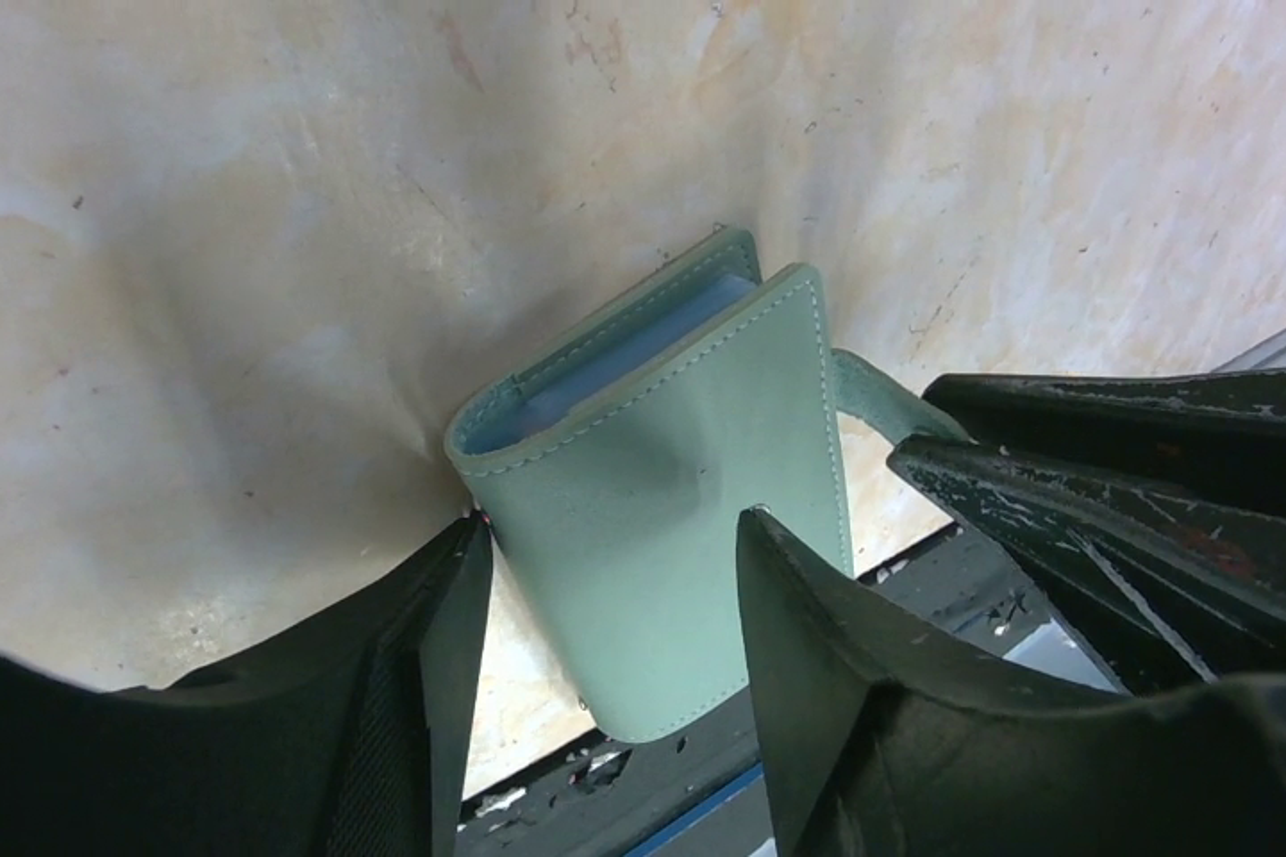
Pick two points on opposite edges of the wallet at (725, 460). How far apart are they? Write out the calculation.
Physical size ≈ 8.5 cm
Endpoints: (526, 597), (868, 364)
Size in pixels = √((868 − 526)² + (597 − 364)²) = 414 px
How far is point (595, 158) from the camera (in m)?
0.13
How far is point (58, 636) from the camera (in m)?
0.11
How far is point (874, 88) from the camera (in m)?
0.16
